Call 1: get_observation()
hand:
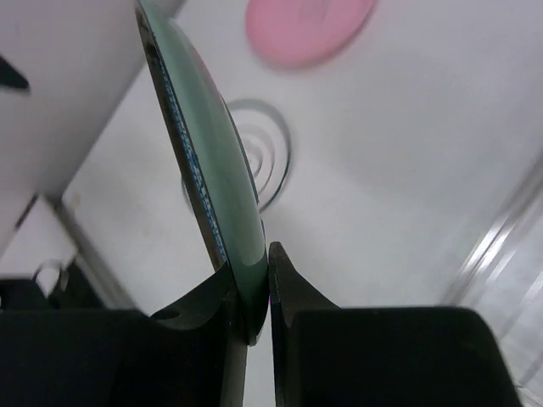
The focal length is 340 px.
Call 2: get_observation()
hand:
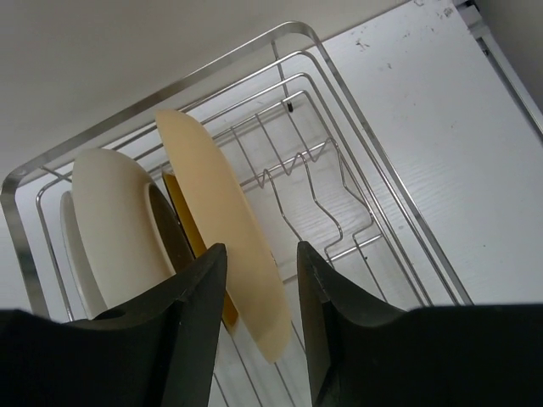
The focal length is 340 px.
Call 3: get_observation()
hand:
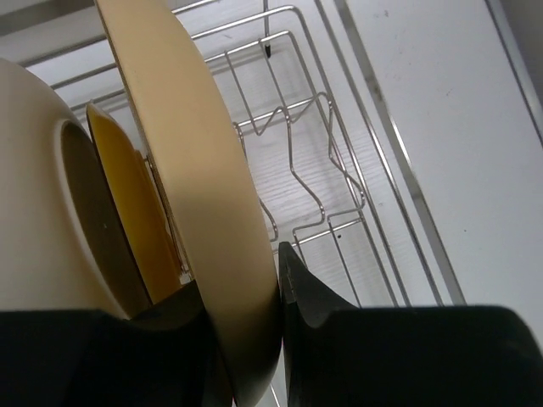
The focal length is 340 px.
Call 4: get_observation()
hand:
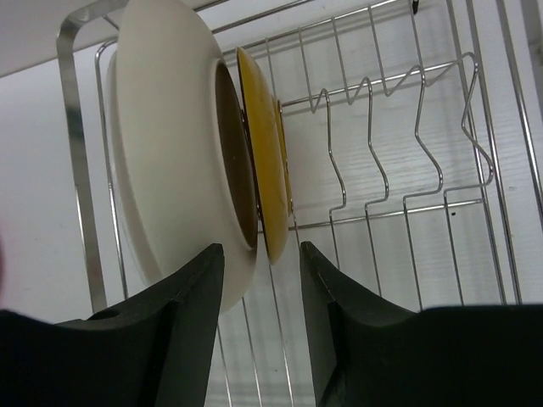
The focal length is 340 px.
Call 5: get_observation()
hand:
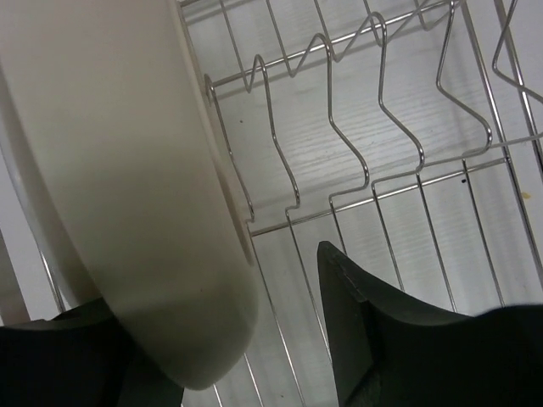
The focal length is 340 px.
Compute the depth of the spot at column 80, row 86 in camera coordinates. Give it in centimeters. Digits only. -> 6.4
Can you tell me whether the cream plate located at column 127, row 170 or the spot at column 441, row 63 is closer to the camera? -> cream plate located at column 127, row 170
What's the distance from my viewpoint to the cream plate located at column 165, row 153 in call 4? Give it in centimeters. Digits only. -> 13.4
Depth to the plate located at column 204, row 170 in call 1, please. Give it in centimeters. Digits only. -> 11.2
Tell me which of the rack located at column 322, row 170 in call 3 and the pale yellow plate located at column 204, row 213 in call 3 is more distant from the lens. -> rack
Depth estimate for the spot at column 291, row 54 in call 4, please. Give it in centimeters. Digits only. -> 31.2
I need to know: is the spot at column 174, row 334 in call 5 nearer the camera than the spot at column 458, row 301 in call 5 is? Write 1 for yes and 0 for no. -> 1
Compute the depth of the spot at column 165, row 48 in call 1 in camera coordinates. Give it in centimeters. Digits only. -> 11.9
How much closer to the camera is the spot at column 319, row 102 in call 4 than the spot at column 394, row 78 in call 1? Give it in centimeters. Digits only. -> 9.9
